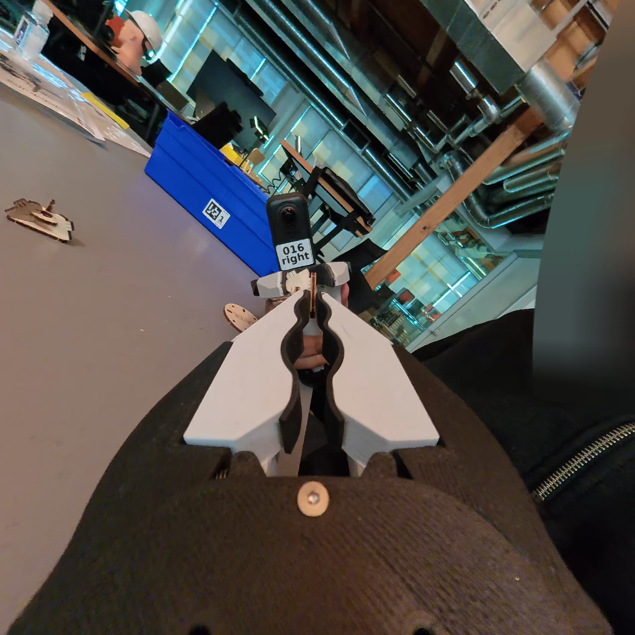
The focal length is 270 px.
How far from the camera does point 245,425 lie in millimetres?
67

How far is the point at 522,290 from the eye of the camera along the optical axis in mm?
3012

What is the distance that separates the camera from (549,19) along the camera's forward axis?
7.241ft

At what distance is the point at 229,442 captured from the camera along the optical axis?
0.064m

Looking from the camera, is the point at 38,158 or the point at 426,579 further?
the point at 38,158

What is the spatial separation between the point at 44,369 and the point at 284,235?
0.737 feet

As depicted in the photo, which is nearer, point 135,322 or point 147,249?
point 135,322

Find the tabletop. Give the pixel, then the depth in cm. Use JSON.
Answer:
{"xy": [103, 309], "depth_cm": 17.3}

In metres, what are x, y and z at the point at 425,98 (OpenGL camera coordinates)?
(1.518, 3.080, -3.745)

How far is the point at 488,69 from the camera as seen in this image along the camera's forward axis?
6.866 feet

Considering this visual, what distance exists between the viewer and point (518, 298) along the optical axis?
117.19 inches

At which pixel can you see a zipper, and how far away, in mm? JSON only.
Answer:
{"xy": [584, 460], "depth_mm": 183}

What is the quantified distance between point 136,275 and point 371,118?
18.667ft

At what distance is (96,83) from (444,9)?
261.3cm

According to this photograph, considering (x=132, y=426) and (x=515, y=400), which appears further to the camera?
(x=515, y=400)

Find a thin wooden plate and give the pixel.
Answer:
(312, 302)

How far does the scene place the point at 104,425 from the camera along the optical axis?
123mm

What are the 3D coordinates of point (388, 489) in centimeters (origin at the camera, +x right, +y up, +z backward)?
(1.4, -3.3, -5.2)

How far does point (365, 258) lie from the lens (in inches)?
85.90

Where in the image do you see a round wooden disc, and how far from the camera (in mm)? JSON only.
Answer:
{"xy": [238, 316], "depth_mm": 298}

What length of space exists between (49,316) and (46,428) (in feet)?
0.221
